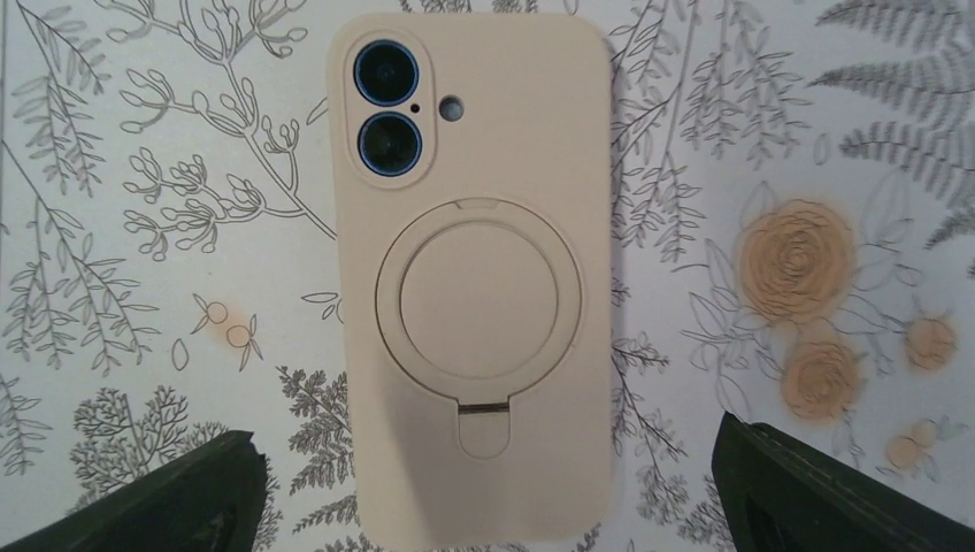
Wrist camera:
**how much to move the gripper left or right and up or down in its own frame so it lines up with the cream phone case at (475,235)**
Left 0.3 inches, up 0.8 inches

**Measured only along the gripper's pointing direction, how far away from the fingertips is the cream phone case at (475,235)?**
About 2.6 inches

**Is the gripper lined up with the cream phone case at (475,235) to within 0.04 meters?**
Yep

